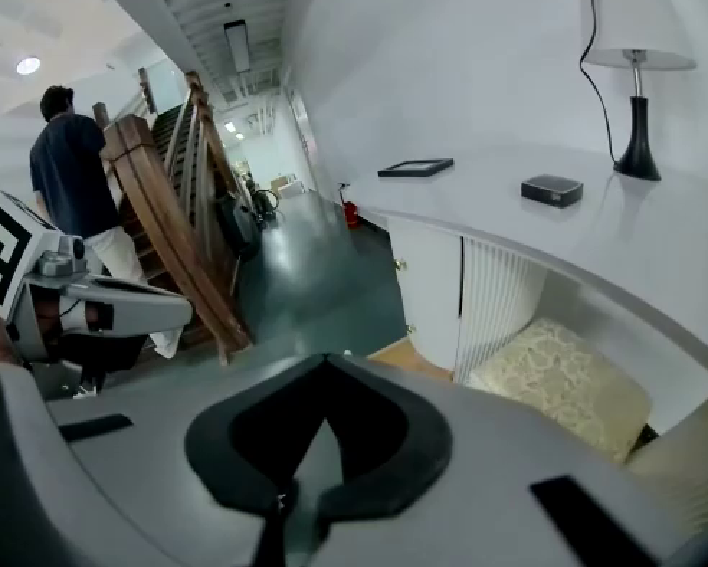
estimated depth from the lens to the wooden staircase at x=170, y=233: 30 in
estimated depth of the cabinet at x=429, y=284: 18 in
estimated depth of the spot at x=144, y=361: 48 in
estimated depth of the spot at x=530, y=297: 17 in
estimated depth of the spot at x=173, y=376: 42 in
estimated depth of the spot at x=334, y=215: 108 in
